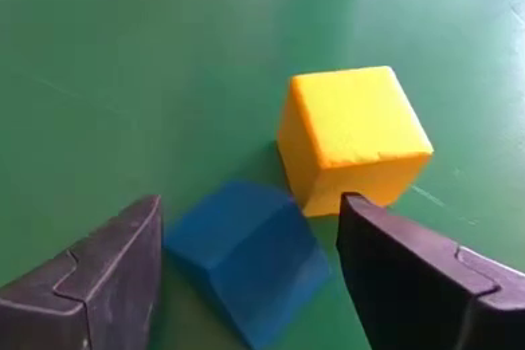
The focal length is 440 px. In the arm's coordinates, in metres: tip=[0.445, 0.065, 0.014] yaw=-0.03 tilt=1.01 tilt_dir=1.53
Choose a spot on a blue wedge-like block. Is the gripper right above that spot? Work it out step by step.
Blue wedge-like block: at (245, 256)
Spot straight below the gripper: (259, 210)
Error right in the picture ~ -0.004 m
Error up in the picture ~ -0.012 m
Picture right, in the arm's axes = (cos(yaw), sin(yaw)) = (cos(-0.03), sin(-0.03)) = (1.000, -0.030)
Picture up, in the arm's axes = (-sin(yaw), cos(yaw)) = (0.030, 1.000)
Move = error right * picture right + error up * picture up = -0.004 * (1.000, -0.030) + (-0.012) * (0.030, 1.000) = (-0.004, -0.012) m
Target = tip + move = (0.445, 0.065) + (-0.004, -0.012) = (0.441, 0.053) m
Distance to move = sqrt((-0.004)**2 + (-0.012)**2) = 0.013 m
Lined up (within 0.02 m)? 0.013 < 0.02, so yes
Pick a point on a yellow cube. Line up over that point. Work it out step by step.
Yellow cube: at (355, 133)
Spot straight below the gripper: (259, 210)
Error right in the picture ~ 0.023 m
Error up in the picture ~ 0.014 m
Picture right, in the arm's axes = (cos(yaw), sin(yaw)) = (cos(-0.03), sin(-0.03)) = (1.000, -0.030)
Picture up, in the arm's axes = (-sin(yaw), cos(yaw)) = (0.030, 1.000)
Move = error right * picture right + error up * picture up = 0.023 * (1.000, -0.030) + 0.014 * (0.030, 1.000) = (0.023, 0.013) m
Target = tip + move = (0.445, 0.065) + (0.023, 0.013) = (0.468, 0.078) m
Distance to move = sqrt(0.023**2 + 0.013**2) = 0.026 m
Lined up before moving (within 0.02 m)? 0.026 >= 0.02, so no
